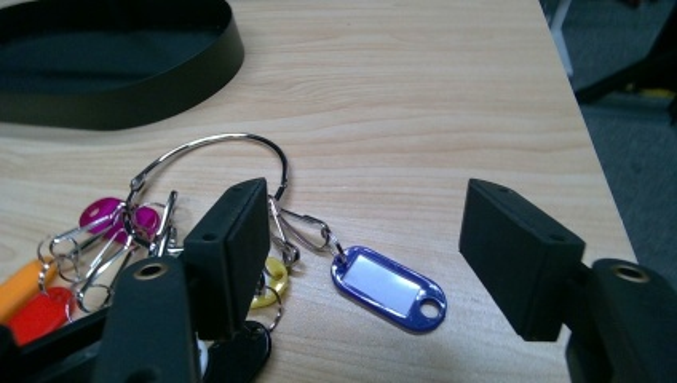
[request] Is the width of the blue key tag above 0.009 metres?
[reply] yes
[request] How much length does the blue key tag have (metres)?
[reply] 0.047 metres
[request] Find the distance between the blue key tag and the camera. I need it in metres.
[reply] 0.135 metres
